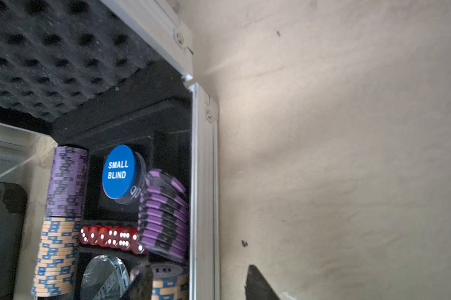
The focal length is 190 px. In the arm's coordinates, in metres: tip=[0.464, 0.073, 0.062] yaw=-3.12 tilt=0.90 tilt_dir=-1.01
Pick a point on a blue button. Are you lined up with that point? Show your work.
Blue button: at (119, 168)
Spot straight below the gripper: (235, 266)
Error right in the image ≈ -0.096 m
Error up in the image ≈ 0.070 m
Image right, in the arm's axes = (cos(yaw), sin(yaw)) = (cos(-3.12), sin(-3.12)) = (-1.000, -0.022)
Image up, in the arm's axes = (-sin(yaw), cos(yaw)) = (0.022, -1.000)
Move = error right * image right + error up * image up = -0.096 * (-1.000, -0.022) + 0.070 * (0.022, -1.000) = (0.098, -0.068) m
Goal = tip + move = (0.464, 0.073) + (0.098, -0.068) = (0.562, 0.005) m
Distance to move = sqrt(0.098^2 + (-0.068)^2) = 0.119 m
Lined up (within 0.02 m)? 0.119 >= 0.02, so no
